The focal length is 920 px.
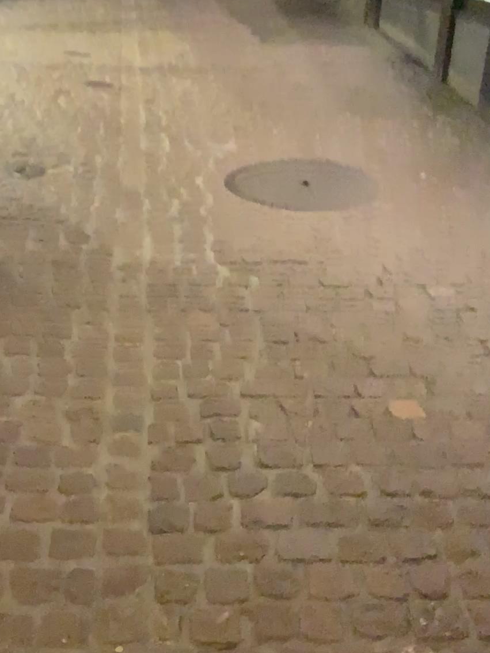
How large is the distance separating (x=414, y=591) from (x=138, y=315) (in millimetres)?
1358

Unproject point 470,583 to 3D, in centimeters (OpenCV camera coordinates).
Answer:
(45, 51, 184)

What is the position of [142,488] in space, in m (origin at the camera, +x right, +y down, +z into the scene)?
(-0.23, 0.37, 2.09)

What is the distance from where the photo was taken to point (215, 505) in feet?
6.70

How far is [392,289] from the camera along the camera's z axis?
3120mm

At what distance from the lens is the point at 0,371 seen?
2472 mm

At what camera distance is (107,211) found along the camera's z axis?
367cm

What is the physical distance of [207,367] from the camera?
2.59 metres

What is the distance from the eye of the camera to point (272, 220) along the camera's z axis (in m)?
3.68

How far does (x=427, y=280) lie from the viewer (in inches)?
126

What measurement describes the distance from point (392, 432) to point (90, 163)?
2395mm

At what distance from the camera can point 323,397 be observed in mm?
2463

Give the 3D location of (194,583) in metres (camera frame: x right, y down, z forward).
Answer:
(-0.10, 0.51, 1.83)

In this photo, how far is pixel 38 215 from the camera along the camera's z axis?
3.56m
